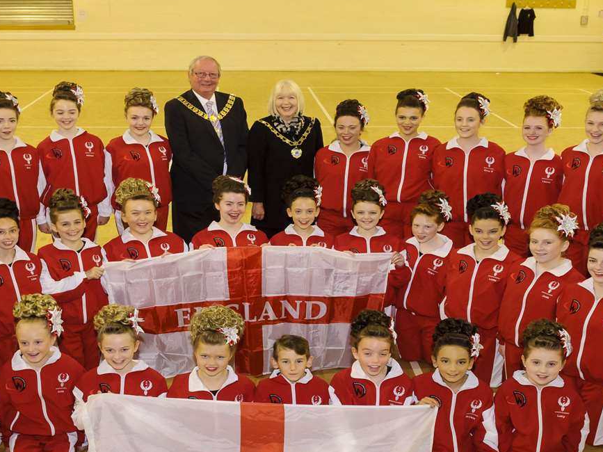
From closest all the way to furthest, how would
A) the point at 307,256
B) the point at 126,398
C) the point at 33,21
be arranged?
1. the point at 126,398
2. the point at 307,256
3. the point at 33,21

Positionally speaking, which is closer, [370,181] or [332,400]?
[332,400]

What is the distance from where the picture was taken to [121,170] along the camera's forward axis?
6.90m

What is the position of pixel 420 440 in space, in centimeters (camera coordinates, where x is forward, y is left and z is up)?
(469, -72, -132)

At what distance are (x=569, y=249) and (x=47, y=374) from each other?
4574 millimetres

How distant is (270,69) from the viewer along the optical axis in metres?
25.8

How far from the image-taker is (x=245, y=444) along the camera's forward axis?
4611mm

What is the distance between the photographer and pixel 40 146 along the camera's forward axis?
6989 mm

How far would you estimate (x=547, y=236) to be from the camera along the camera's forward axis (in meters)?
5.53

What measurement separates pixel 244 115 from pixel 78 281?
2.58 m

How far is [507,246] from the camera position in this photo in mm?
7164

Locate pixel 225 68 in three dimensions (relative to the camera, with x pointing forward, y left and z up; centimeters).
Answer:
(2567, 261, 534)

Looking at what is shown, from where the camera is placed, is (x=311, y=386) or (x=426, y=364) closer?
(x=311, y=386)

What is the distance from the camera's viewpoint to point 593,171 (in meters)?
6.68

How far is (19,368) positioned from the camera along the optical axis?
15.8 ft

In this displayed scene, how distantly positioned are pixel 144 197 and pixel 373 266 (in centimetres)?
195

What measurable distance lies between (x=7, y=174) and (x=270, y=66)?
1979 cm

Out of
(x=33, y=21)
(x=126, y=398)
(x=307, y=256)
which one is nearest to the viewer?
(x=126, y=398)

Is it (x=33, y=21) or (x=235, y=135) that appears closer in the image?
(x=235, y=135)

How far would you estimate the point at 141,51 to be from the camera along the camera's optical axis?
2502 centimetres

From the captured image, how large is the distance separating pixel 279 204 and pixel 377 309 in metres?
1.65

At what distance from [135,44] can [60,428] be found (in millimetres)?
21652

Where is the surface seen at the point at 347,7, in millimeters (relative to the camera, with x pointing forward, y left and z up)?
(25295, -1465, 7200)
